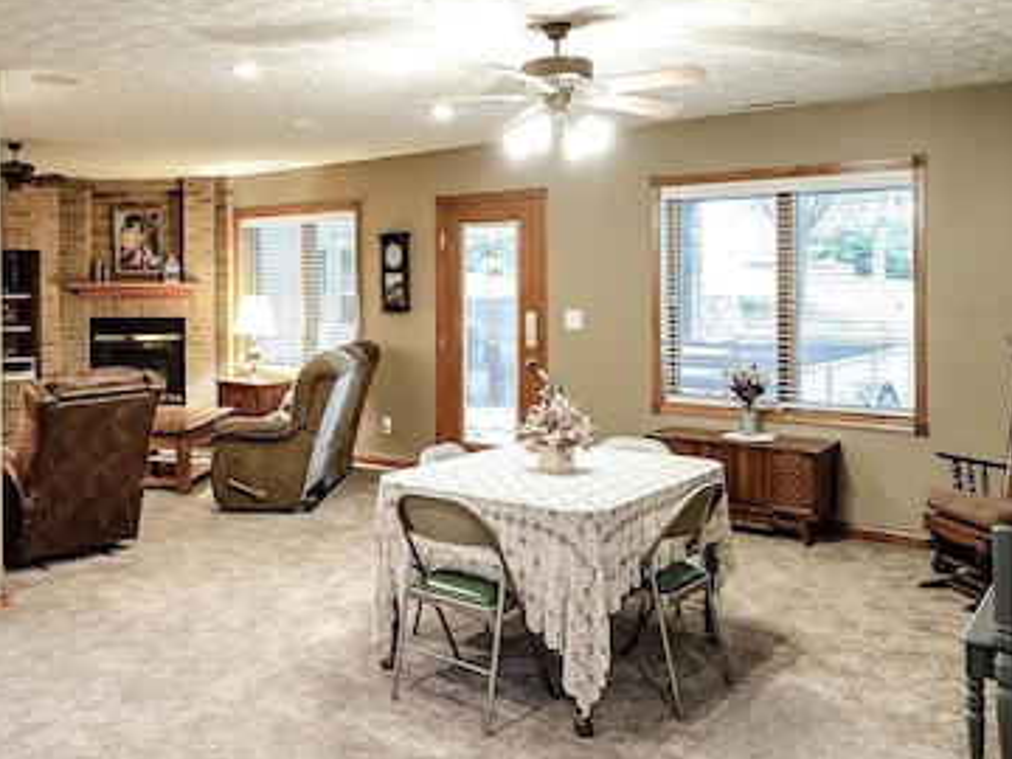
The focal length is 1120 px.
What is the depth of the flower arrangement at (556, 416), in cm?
437.9
